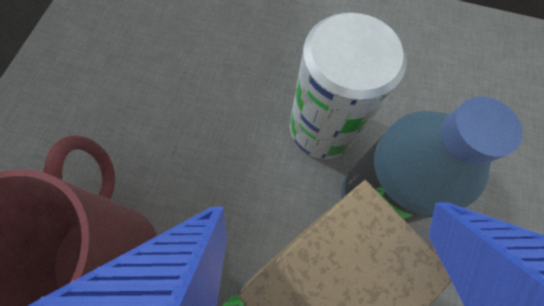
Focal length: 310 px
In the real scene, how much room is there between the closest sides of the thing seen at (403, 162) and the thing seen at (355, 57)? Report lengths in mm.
16
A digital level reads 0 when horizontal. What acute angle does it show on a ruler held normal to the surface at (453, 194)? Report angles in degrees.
32
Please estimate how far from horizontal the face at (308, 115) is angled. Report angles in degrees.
90
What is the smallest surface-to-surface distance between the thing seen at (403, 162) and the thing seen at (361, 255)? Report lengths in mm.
30
